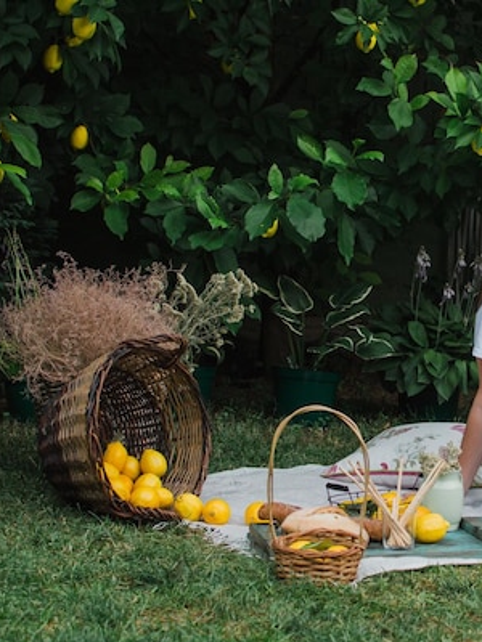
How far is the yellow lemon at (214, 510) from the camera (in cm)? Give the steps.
Edge pixels: (201, 512), (231, 512)
Actual span ≈ 8.5 cm
Span in the image = 231 - 201 = 30 px
Focal length ≈ 1400 px
Depth = focal length · actual span / span in the image = 1400 · 8.5 / 30 = 396.7 cm
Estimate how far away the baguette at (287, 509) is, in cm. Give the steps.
Edge pixels: (258, 508), (385, 530)
Actual span ≈ 34.4 cm
Span in the image = √((385 - 258)² + (530 - 508)²) = 129 px
Depth = focal length · actual span / span in the image = 1400 · 34.4 / 129 = 373.3 cm
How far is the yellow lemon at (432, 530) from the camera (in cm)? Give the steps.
Edge pixels: (414, 526), (450, 526)
Actual span ≈ 9.6 cm
Span in the image = 450 - 414 = 36 px
Depth = focal length · actual span / span in the image = 1400 · 9.6 / 36 = 373.3 cm
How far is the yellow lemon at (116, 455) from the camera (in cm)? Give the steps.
Edge pixels: (122, 442), (110, 465)
Actual span ≈ 7.6 cm
Span in the image = √((122 - 110)² + (465 - 442)²) = 26 px
Depth = focal length · actual span / span in the image = 1400 · 7.6 / 26 = 409.2 cm
